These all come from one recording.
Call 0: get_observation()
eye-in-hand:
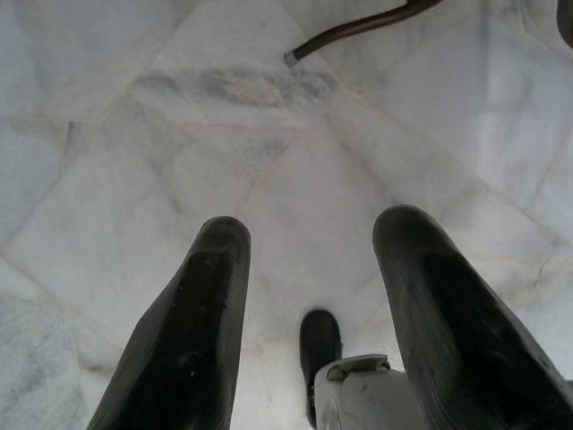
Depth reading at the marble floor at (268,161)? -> 674mm.
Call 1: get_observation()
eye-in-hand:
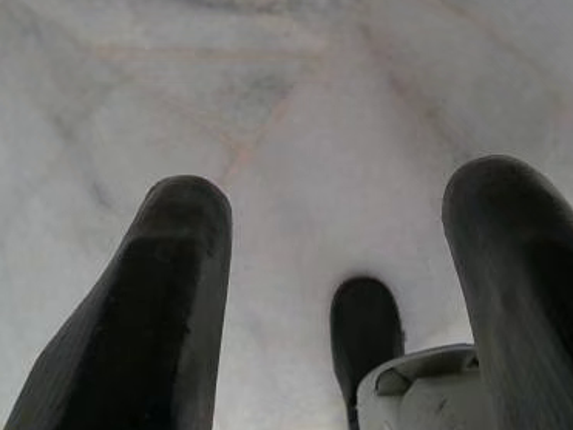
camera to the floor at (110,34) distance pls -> 659mm.
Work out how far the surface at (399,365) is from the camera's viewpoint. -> 364mm.
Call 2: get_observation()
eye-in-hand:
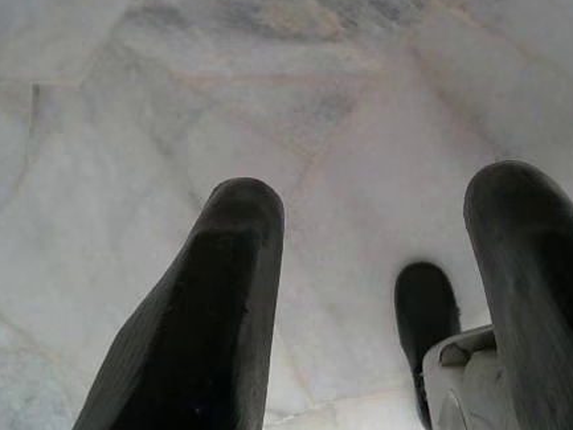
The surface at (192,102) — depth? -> 680mm.
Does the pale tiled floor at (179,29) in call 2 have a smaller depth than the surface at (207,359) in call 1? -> Nope.
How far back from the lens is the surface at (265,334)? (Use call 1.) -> 645mm.
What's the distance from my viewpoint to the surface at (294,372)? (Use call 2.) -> 658mm.
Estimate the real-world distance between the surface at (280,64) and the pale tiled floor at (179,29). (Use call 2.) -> 139mm.
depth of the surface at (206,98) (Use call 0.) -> 691mm.
